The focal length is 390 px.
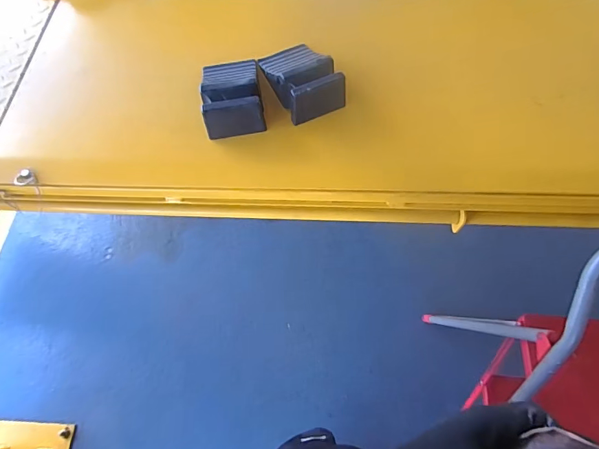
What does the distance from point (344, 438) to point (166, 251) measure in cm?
99.8

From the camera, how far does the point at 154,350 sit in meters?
1.509

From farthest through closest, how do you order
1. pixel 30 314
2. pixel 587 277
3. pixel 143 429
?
1. pixel 30 314
2. pixel 143 429
3. pixel 587 277

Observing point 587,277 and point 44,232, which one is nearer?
point 587,277

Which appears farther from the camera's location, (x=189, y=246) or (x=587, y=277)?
(x=189, y=246)

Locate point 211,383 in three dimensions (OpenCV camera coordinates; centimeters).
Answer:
(-33.0, 59.6, 146.8)

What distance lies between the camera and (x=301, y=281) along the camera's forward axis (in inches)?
63.57

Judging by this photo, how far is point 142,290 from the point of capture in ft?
5.218

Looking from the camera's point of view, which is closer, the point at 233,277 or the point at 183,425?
the point at 183,425

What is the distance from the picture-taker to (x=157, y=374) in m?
1.482

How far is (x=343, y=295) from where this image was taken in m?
1.573

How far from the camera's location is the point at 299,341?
1505 millimetres

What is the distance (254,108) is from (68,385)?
4.531ft

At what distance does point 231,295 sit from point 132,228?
1.758ft

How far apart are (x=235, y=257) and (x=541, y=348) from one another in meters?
1.191

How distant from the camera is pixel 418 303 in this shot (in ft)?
4.875

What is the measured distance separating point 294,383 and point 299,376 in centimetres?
3.1

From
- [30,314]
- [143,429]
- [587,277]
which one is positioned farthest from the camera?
[30,314]

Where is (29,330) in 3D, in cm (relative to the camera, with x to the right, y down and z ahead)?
(-106.5, 42.0, 154.9)

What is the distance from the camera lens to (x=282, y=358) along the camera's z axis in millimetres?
1484

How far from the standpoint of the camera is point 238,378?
1.471 m

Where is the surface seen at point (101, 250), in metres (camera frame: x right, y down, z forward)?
(-0.851, 0.110, 1.687)

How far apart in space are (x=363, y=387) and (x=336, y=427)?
0.168 m
